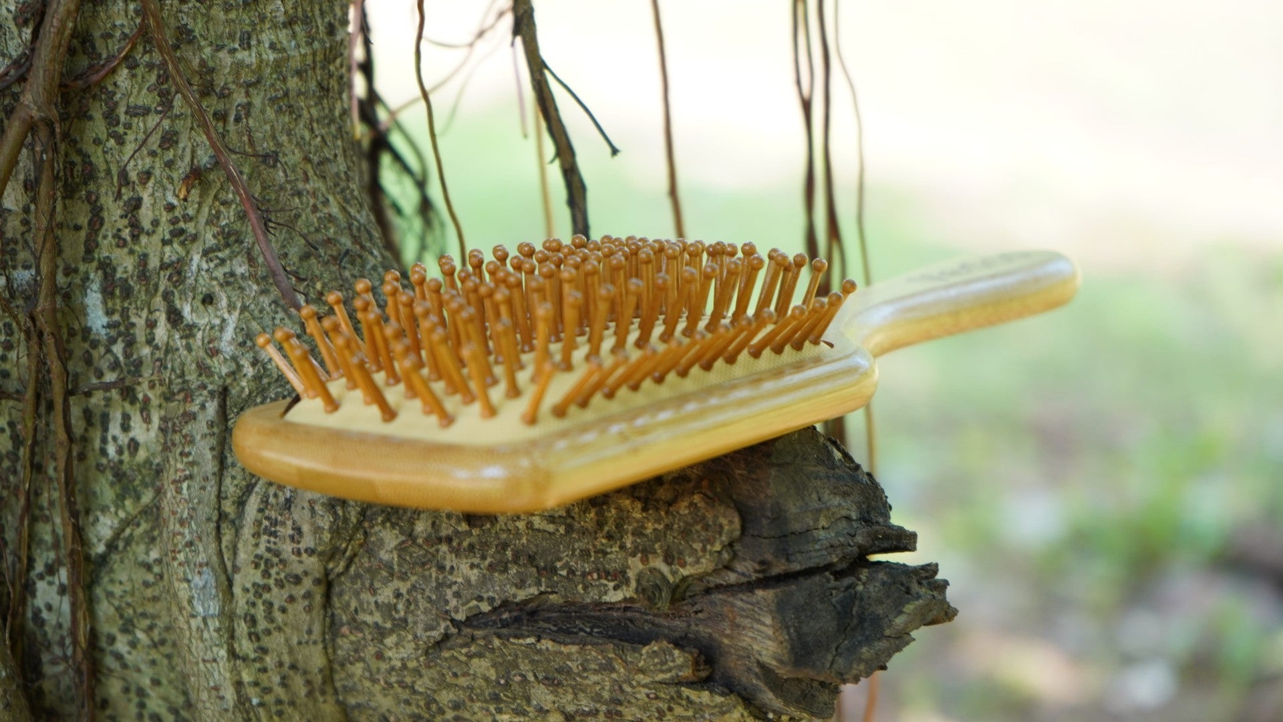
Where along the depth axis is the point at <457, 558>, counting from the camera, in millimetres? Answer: 347mm
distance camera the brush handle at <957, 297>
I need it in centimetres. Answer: 44cm
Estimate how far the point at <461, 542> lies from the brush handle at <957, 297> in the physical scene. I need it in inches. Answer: 6in
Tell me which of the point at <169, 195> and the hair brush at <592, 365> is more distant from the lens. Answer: the point at <169, 195>
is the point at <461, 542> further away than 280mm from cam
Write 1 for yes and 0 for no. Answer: 1
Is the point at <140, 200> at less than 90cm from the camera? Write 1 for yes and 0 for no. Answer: 1
